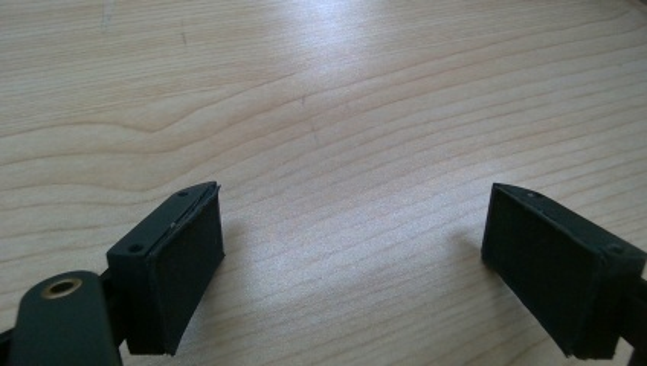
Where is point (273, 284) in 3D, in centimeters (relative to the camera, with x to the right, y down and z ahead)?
(-1.5, 3.0, 9.8)

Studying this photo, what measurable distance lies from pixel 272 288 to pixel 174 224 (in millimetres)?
43

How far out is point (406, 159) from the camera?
4.69 inches

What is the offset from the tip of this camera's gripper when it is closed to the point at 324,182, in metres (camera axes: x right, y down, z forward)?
(-0.009, -0.008, 0.001)

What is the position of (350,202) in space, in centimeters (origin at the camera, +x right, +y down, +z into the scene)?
(0.9, 0.6, 11.1)

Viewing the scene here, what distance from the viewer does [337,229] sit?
4.20 inches

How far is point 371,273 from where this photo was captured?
100 millimetres

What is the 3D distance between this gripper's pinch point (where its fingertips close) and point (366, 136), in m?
0.03

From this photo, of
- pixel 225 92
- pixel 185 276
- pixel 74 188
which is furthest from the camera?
pixel 225 92

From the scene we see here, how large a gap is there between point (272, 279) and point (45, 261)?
0.231ft

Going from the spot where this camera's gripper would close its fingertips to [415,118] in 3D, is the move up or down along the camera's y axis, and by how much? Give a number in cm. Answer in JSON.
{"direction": "up", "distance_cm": 3.3}

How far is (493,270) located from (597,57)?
0.12 m

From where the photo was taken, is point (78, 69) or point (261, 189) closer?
point (261, 189)

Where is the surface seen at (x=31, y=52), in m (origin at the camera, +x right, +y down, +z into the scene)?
(-0.127, -0.057, 0.143)

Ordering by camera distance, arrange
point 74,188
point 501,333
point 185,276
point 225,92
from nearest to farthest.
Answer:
1. point 185,276
2. point 501,333
3. point 74,188
4. point 225,92

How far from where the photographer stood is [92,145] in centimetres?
12.1

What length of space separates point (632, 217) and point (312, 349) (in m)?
0.11

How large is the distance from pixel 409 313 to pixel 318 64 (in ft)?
0.34

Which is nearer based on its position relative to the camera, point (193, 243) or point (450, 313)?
point (193, 243)

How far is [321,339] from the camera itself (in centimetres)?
9.2

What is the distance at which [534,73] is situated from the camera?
13.9 centimetres

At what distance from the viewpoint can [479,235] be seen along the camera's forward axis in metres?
0.11

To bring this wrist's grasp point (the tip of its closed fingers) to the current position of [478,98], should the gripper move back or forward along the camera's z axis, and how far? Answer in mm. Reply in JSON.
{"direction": "forward", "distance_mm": 19}

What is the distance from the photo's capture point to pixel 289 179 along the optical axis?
0.12 metres

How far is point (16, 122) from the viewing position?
0.412 feet

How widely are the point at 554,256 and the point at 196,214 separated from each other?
0.07 m

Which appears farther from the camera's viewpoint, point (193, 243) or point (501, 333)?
point (501, 333)
